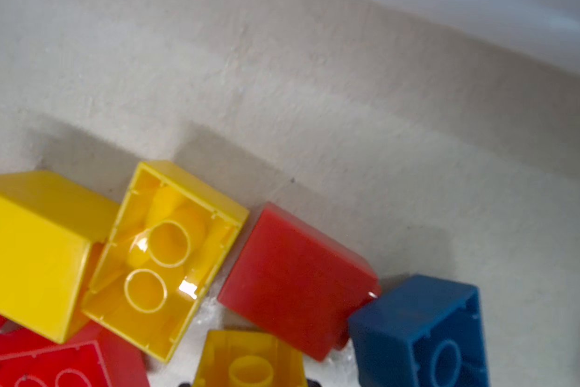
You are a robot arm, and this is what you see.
Suppose another picture is butted against this photo's left edge. Is the blue brick at [417, 335] nearer that shared border than the opposite edge? No.
Suppose each object is pasted where the other one was. Is the red lego at [298, 282] now to the right or left of the blue brick at [417, 335]? Right.
If the yellow lego at [31, 227] were packed so it is in the same image column as the red lego at [298, 282], would that mean pushing it left? No.
